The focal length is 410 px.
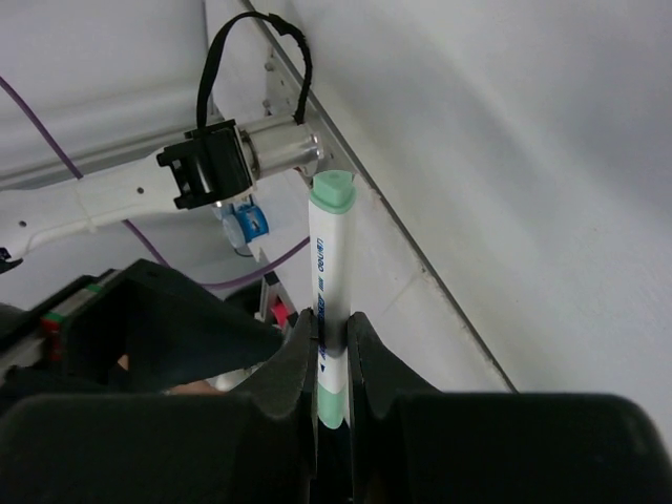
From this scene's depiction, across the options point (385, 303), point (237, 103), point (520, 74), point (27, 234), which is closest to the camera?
point (520, 74)

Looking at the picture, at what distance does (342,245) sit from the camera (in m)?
0.114

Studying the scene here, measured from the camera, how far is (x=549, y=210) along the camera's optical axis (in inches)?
10.26

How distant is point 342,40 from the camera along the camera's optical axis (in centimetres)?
37.5

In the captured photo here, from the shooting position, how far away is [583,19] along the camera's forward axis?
0.657 feet

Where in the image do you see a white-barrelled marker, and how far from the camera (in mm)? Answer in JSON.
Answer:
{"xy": [328, 263], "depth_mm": 117}

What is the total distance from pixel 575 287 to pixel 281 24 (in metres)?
0.385

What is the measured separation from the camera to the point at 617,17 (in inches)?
7.41

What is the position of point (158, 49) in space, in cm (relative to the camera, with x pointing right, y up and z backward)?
(-31.9, 35.7, -70.3)

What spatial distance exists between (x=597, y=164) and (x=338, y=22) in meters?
0.261

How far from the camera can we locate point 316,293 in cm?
12.8

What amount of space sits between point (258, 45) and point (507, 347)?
45.3 cm

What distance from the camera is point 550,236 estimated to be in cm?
26.8

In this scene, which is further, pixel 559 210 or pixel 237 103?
pixel 237 103

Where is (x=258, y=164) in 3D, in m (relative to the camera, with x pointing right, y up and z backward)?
(-0.094, 0.103, -0.458)

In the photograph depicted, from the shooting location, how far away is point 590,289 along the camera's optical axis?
25.8cm

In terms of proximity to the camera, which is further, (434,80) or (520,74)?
(434,80)

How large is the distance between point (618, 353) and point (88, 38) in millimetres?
788
